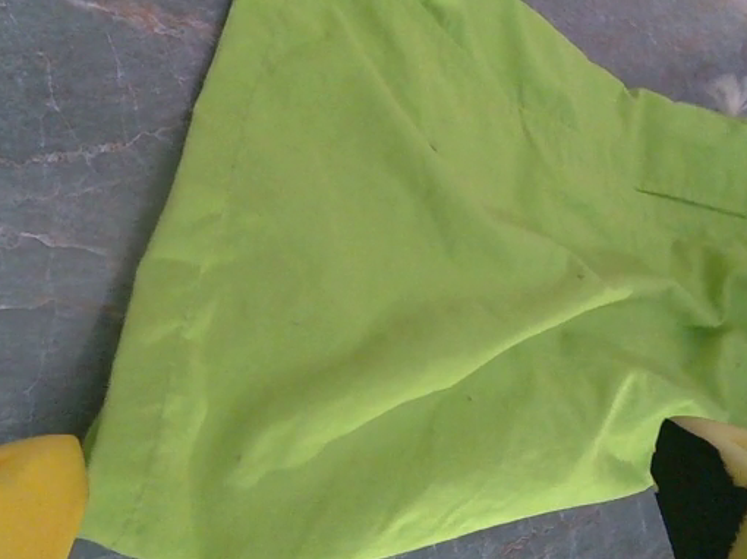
- How far is the fingertip position from the cloth at pixel 454,293 in m?
- 0.159 m.
